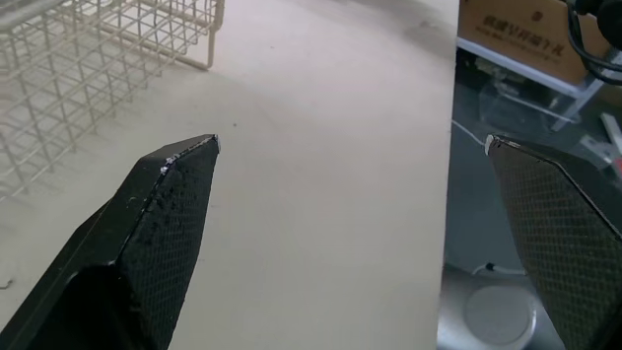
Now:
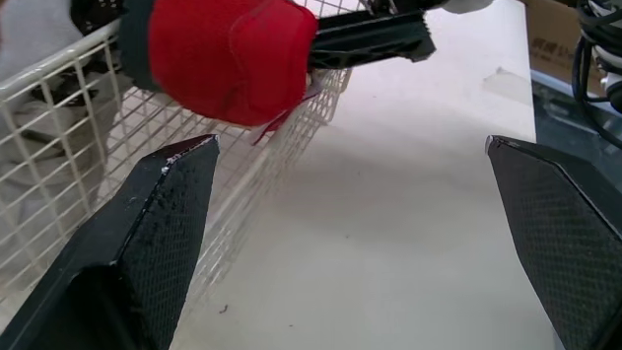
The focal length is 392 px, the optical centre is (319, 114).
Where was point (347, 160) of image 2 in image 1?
[222, 109]
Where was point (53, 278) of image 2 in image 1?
on the gripper
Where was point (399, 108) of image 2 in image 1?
[300, 57]
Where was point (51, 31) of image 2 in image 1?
out of view
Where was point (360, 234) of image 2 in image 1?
[219, 190]
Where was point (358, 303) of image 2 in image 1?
[198, 271]
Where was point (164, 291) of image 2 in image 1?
on the gripper
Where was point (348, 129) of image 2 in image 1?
[231, 76]
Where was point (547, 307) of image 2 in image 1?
on the gripper
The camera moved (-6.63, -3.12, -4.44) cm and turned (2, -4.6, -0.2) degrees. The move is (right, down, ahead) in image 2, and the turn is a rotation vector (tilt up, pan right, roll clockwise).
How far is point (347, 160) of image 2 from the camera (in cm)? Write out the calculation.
Match in image 1: (222, 109)
Lens distortion: small
Corrected for the turn = (222, 109) rotated by (-2, 4.6, 0.2) degrees = (255, 122)
Shift in x = 255 - 347 = -92 px
Pixels from centre = 255 - 319 = -64 px
Depth = (focal length * move right - pixels from centre * move ahead) / shift = (392 * (-6.63) - (-64) * (-4.44)) / (-92) = (-2598.96 - 284.16) / (-92) = -2883.12 / (-92) = 31.3 cm
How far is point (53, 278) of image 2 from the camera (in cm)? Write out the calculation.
Match in image 1: it moves with the camera, so can't triangulate
Estimated depth: about 5.5 cm
